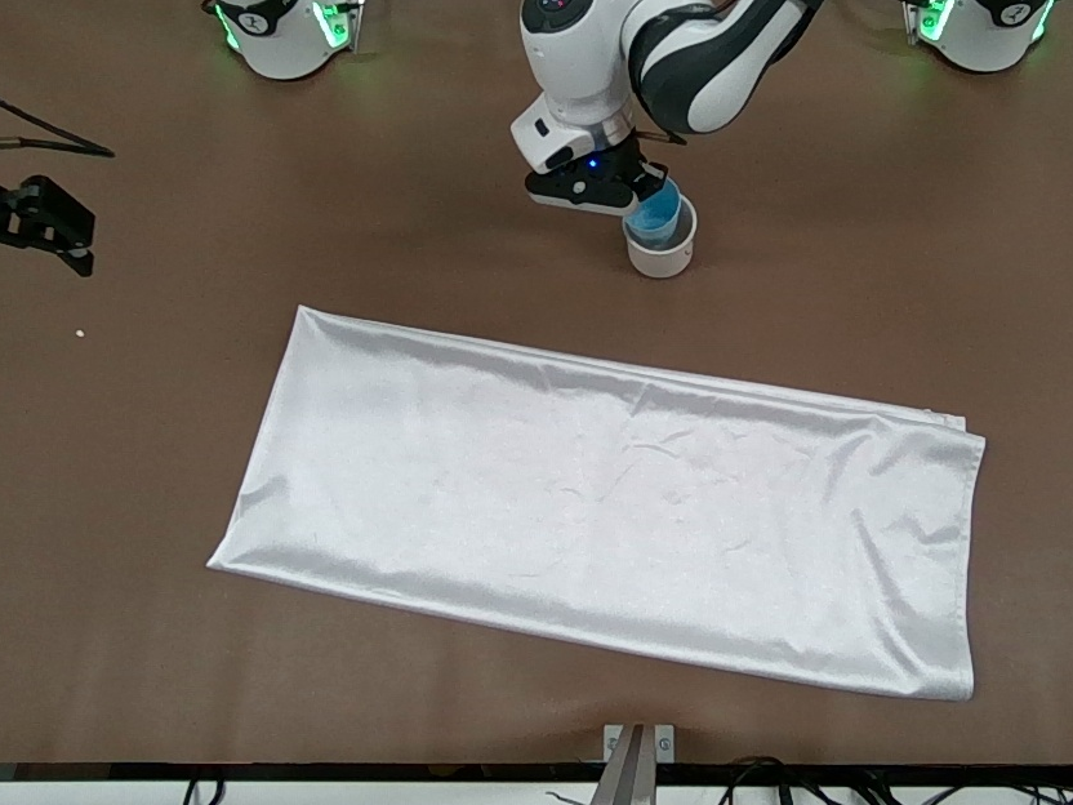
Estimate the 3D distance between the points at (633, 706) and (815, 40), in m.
0.96
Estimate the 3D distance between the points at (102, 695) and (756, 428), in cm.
83.2
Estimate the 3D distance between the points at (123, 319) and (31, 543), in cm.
30.2
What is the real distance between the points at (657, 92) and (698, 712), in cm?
67.3
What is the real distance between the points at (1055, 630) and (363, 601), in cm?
81.1
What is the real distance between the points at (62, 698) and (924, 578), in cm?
101.0
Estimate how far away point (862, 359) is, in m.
1.10
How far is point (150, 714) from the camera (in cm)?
97.9
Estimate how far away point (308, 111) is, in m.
1.25
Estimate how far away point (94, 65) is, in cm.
129.2
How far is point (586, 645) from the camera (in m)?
0.98
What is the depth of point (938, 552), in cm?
100.8
